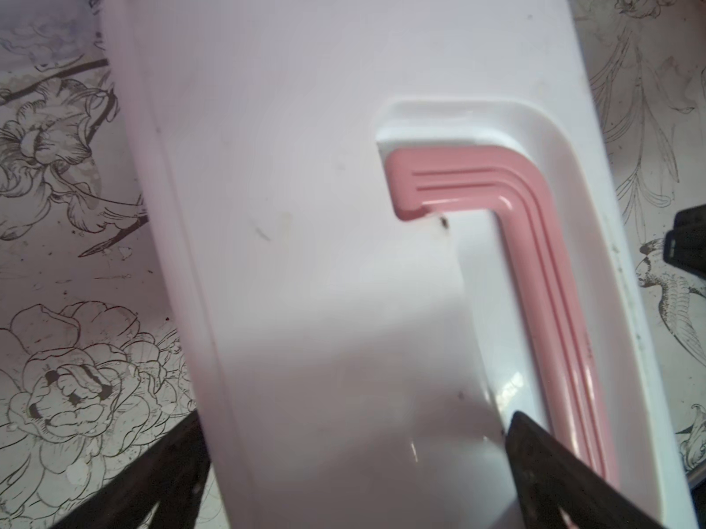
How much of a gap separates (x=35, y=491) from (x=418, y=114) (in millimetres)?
270

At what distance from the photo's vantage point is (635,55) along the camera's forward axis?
264 millimetres

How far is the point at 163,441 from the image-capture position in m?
0.08

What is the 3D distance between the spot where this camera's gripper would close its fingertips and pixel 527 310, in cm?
6.6

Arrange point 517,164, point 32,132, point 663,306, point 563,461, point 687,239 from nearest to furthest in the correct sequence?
1. point 563,461
2. point 517,164
3. point 687,239
4. point 32,132
5. point 663,306

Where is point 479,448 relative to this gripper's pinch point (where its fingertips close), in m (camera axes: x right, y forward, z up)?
(0.036, -0.006, -0.004)

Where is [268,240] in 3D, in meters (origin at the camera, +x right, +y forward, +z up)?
(-0.021, 0.076, 0.006)

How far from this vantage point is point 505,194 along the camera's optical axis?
0.305 feet

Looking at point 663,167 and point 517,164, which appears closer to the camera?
point 517,164

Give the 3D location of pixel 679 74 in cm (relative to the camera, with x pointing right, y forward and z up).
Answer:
(31.4, 27.4, 17.1)

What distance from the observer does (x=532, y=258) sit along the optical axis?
0.10m

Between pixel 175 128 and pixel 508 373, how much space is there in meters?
0.12

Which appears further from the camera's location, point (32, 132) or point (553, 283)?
point (32, 132)

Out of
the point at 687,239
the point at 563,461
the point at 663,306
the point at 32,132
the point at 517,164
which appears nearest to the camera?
the point at 563,461

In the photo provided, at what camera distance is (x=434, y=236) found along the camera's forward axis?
3.41 inches

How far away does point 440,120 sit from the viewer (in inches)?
3.60

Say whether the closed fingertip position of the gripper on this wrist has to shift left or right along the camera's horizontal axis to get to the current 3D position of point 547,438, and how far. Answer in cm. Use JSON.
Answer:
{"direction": "right", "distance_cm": 4.9}

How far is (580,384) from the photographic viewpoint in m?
0.10

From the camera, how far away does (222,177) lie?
0.242ft

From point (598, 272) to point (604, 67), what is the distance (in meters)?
0.27

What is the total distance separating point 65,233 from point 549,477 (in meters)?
0.25

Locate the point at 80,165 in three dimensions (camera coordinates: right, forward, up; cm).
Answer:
(-16.4, 18.1, 5.6)

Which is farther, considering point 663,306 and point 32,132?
point 663,306

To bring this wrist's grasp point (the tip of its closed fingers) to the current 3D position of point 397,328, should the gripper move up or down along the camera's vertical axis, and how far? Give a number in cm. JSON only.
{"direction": "up", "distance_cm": 3.2}

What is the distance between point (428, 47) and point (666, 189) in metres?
0.32

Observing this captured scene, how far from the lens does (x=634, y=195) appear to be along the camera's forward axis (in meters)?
0.26

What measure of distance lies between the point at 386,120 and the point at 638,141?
0.31m
